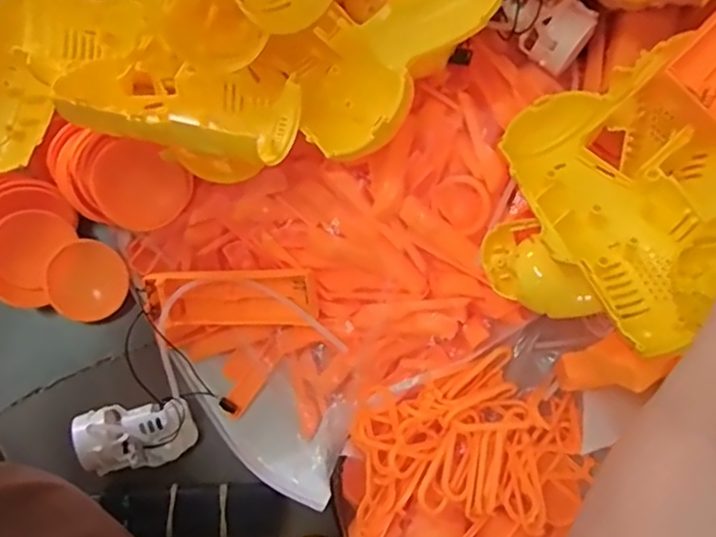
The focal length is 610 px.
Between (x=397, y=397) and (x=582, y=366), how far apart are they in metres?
0.11

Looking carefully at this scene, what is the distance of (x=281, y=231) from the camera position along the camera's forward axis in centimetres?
36.9

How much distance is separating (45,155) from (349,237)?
20.2 centimetres

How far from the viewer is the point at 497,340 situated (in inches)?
14.68

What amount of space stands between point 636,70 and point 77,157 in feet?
1.04

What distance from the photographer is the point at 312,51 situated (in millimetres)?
350

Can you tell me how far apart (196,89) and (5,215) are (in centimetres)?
15.9

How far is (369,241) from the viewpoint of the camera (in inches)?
14.27

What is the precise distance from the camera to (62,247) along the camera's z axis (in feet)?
1.32

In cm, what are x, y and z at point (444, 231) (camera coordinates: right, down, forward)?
(4.8, -2.1, 34.1)

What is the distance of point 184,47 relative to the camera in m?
0.33

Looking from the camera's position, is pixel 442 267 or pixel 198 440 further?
pixel 198 440

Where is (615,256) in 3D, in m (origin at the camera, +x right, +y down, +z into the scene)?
(0.125, -0.006, 0.301)

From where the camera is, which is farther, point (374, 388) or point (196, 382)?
point (196, 382)

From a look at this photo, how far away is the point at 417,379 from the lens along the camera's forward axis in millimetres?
368

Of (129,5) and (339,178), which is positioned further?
(129,5)

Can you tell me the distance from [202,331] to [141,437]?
2.99 inches

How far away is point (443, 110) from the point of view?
1.142 ft

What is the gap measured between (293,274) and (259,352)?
0.07m

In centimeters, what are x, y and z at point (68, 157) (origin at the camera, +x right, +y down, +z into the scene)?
(-17.9, -6.8, 37.2)

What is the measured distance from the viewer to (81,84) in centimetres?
33.5
